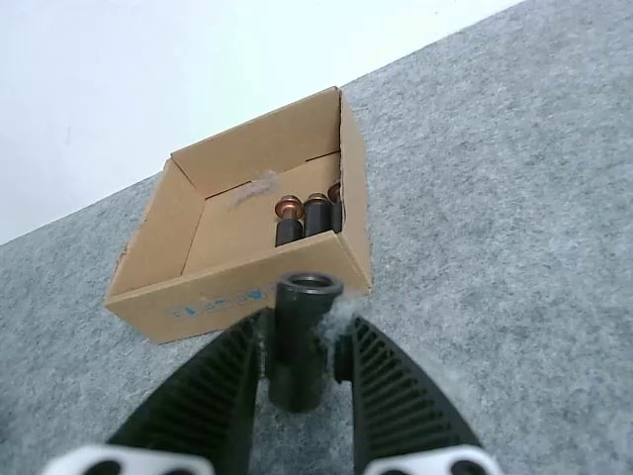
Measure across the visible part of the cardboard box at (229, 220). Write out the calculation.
Real span ≈ 15.6 cm
Endpoints: (127, 246), (365, 186)
Span in pixels = √((365 - 127)² + (246 - 186)²) = 245 px
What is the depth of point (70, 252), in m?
0.44
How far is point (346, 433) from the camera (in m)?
0.19
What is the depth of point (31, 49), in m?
0.38
